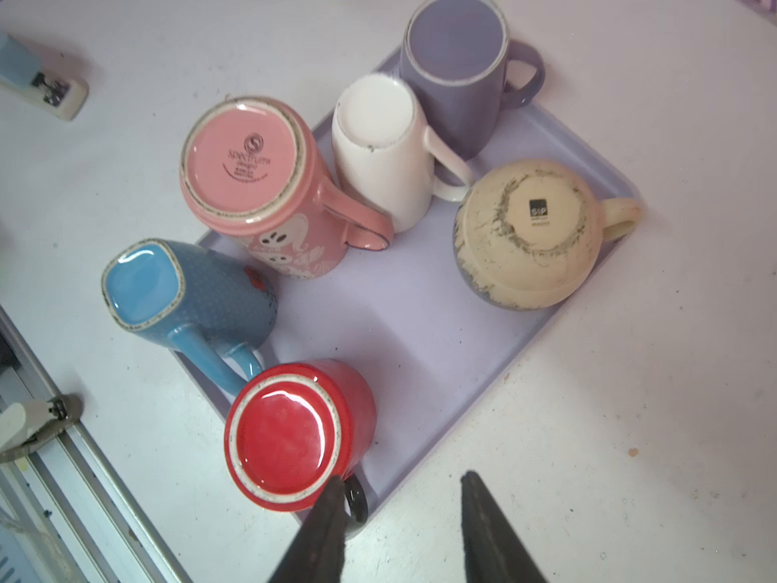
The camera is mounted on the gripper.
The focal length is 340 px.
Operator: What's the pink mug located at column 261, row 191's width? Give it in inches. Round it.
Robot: Close to 3 inches.
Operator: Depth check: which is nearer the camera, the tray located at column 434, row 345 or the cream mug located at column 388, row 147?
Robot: The cream mug is closer to the camera.
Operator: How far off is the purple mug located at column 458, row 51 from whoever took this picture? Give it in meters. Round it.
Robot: The depth is 0.24 meters.
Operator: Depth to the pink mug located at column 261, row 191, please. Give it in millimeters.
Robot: 200 millimeters, roughly.
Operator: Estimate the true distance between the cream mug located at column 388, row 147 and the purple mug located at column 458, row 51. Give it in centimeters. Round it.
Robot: Roughly 9 centimeters in a straight line.
